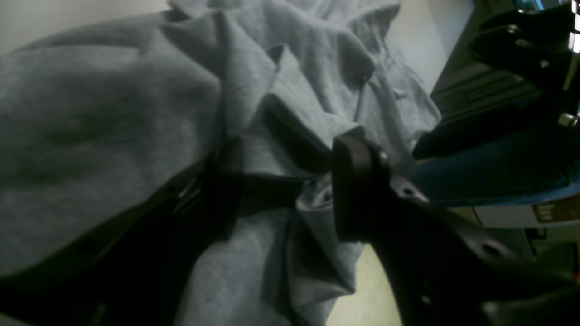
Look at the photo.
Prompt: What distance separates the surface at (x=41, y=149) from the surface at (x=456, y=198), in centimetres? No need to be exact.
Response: My estimate is 83 centimetres.

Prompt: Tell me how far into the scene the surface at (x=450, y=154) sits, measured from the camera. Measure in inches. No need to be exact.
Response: Maybe 30 inches.

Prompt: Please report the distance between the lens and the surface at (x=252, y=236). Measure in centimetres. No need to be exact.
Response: It's roughly 14 centimetres from the lens.

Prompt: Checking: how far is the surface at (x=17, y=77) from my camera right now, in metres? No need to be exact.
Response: Depth: 0.09 metres.

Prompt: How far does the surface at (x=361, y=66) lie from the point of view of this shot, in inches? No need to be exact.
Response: That's 10 inches.

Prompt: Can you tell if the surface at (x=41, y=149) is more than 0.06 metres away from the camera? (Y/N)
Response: Y

